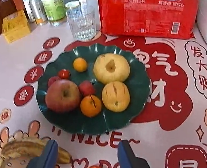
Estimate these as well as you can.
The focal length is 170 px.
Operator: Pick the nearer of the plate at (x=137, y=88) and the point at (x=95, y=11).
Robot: the plate at (x=137, y=88)
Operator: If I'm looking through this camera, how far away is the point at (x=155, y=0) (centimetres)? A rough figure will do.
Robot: 37 centimetres
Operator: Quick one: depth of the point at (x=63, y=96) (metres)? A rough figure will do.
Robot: 0.28 metres
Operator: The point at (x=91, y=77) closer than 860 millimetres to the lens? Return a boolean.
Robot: true
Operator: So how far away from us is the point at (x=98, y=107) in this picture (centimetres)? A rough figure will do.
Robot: 29 centimetres
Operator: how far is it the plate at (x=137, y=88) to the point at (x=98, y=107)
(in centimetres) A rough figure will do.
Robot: 9 centimetres
